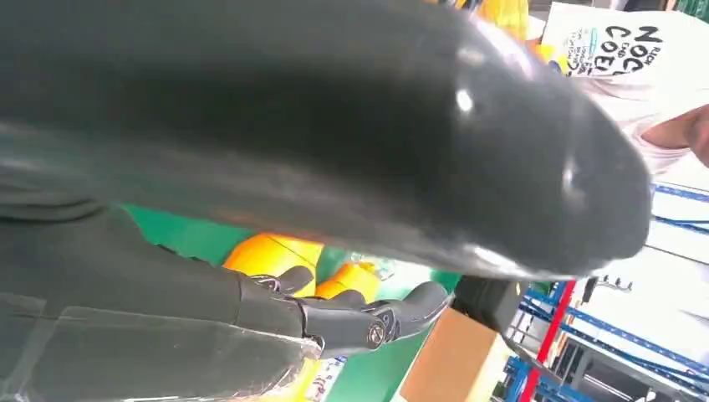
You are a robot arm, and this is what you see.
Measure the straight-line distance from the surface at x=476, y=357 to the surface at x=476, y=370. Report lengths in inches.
about 1.0 inches
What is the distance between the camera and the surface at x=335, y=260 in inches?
about 15.9 inches
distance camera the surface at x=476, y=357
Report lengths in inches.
about 28.1 inches
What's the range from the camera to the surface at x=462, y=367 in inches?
about 28.1 inches
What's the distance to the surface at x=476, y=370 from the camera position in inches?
about 27.7 inches
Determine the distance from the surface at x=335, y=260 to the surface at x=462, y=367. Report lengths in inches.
about 18.5 inches
